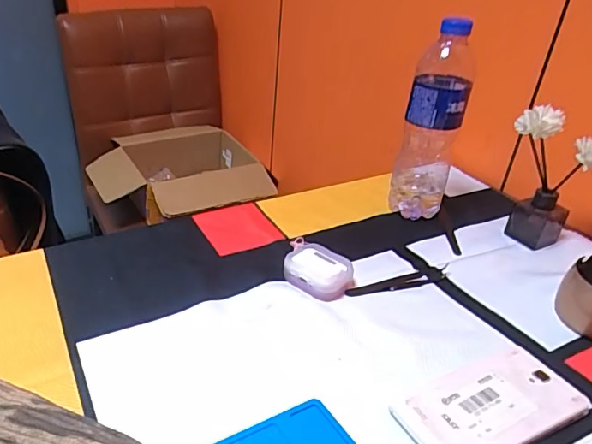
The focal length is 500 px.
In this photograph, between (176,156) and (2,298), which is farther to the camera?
(176,156)

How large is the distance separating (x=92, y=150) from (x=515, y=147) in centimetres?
94.3

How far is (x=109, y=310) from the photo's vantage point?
0.444 metres

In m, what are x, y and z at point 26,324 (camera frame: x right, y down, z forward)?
(-0.244, 0.093, 0.428)

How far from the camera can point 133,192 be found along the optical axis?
3.535ft

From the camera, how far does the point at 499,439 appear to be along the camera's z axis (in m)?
0.361

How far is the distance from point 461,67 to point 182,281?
0.381m

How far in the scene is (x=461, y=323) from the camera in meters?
0.483

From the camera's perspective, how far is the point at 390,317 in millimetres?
485

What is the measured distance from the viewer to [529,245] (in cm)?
61.4

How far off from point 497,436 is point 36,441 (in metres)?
0.308

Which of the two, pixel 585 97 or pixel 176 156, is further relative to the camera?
pixel 176 156

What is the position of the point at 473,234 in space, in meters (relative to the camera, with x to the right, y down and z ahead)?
(0.212, 0.017, 0.632)

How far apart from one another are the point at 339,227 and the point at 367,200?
0.081m

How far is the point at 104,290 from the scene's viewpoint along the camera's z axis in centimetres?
46.9

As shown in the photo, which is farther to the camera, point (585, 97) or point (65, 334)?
point (585, 97)

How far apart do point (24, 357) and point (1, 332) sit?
0.140 ft

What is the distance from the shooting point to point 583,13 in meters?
0.656

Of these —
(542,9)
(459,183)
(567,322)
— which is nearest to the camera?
(567,322)

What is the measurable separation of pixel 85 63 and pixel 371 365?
1.142 meters

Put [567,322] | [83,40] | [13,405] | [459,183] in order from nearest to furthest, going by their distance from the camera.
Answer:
[13,405]
[567,322]
[459,183]
[83,40]

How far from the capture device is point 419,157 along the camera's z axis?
628mm

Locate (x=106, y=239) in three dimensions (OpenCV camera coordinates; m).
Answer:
(-0.214, 0.021, 0.547)
